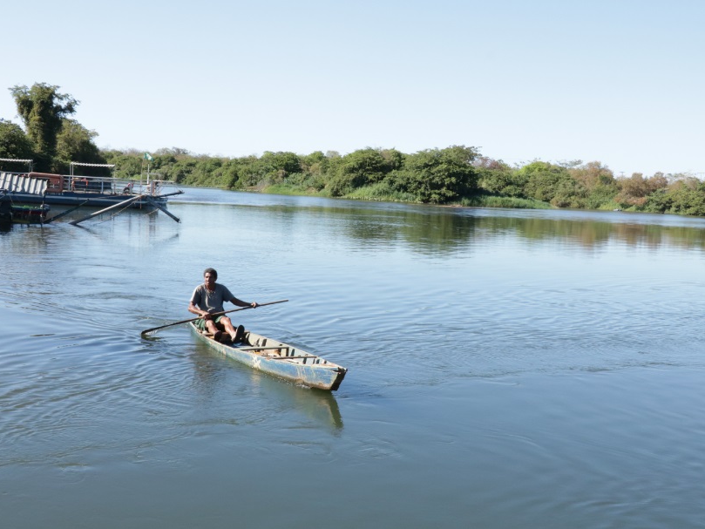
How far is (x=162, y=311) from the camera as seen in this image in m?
14.1

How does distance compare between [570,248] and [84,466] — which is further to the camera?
[570,248]

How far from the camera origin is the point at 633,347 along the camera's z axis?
1282 cm

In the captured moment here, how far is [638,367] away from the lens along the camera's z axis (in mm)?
11438

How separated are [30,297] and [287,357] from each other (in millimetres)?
7839

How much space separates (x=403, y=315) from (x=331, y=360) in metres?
3.98

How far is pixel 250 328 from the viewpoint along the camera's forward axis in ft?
42.8

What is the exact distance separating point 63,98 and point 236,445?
61942 mm

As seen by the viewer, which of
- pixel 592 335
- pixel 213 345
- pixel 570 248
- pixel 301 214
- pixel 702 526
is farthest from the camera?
pixel 301 214

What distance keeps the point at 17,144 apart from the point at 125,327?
46.9m

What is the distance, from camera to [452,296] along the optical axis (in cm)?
1702

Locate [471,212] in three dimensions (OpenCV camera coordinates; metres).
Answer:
(11.69, -5.16, 67.11)

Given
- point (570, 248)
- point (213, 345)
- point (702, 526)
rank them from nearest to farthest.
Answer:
point (702, 526) < point (213, 345) < point (570, 248)

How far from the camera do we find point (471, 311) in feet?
50.3

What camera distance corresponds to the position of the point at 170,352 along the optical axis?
10.9m

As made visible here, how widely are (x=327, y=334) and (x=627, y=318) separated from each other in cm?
730

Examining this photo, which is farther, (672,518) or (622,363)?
(622,363)

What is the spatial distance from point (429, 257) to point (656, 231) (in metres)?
30.6

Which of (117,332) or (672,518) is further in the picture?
(117,332)

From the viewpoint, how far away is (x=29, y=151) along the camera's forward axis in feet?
178

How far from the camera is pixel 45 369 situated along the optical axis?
9550mm

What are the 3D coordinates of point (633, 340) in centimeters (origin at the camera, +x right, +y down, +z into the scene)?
(552, 149, 1340)

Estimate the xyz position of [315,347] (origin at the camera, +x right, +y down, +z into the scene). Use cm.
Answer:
(-65, 143, 1168)
